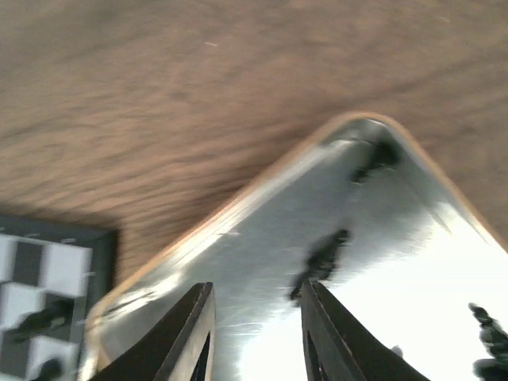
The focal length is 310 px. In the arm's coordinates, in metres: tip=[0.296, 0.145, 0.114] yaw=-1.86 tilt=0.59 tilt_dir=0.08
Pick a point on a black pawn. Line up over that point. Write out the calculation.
Black pawn: pixel (51, 369)
Spot straight below the gripper: (295, 263)
Error right in the image ~ -0.159 m
Error up in the image ~ -0.072 m
Image right, in the arm's axes = (cos(yaw), sin(yaw)) = (cos(-1.86), sin(-1.86)) = (-0.285, -0.958)
Image up, in the arm's axes = (-sin(yaw), cos(yaw)) = (0.958, -0.285)
Move = error right * image right + error up * image up = -0.159 * (-0.285, -0.958) + (-0.072) * (0.958, -0.285) = (-0.024, 0.173) m
Goal = tip + move = (0.296, 0.145) + (-0.024, 0.173) = (0.272, 0.318) m
Distance to move = sqrt((-0.024)**2 + 0.173**2) = 0.175 m
Lined up to begin with (within 0.02 m)? 0.175 >= 0.02, so no
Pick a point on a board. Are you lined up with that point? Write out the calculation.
Board: pixel (51, 262)
Spot straight below the gripper: (295, 263)
Error right in the image ~ -0.165 m
Error up in the image ~ -0.002 m
Image right, in the arm's axes = (cos(yaw), sin(yaw)) = (cos(-1.86), sin(-1.86)) = (-0.285, -0.958)
Image up, in the arm's axes = (-sin(yaw), cos(yaw)) = (0.958, -0.285)
Move = error right * image right + error up * image up = -0.165 * (-0.285, -0.958) + (-0.002) * (0.958, -0.285) = (0.045, 0.159) m
Goal = tip + move = (0.296, 0.145) + (0.045, 0.159) = (0.341, 0.304) m
Distance to move = sqrt(0.045**2 + 0.159**2) = 0.165 m
Lined up (within 0.02 m)? 0.165 >= 0.02, so no
